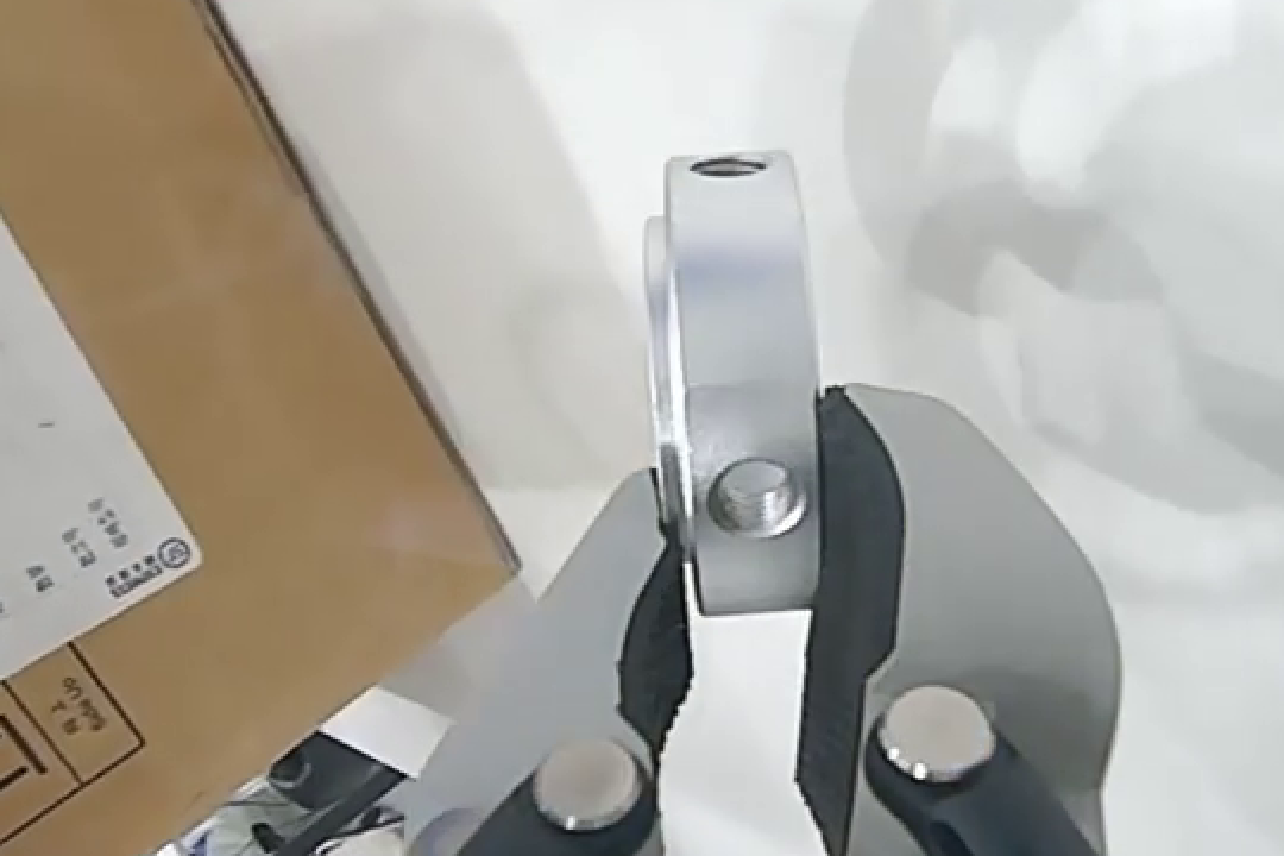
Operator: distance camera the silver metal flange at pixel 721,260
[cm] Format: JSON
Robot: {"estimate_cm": 11.3}
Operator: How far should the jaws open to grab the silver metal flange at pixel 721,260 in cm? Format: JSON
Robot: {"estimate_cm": 1.6}
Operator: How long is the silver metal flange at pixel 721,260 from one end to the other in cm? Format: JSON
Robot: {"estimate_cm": 4.6}
